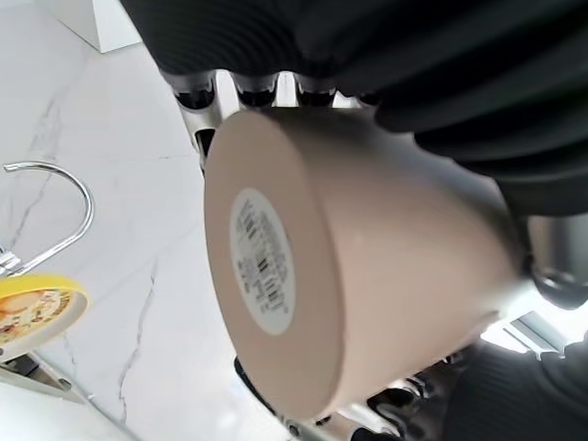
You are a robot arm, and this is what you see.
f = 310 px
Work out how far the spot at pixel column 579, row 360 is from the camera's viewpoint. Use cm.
9.6 centimetres
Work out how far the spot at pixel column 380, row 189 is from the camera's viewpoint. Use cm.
7.1 centimetres
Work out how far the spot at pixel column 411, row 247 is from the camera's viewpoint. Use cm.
7.2 centimetres
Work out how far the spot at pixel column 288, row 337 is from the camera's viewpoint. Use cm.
8.4 centimetres
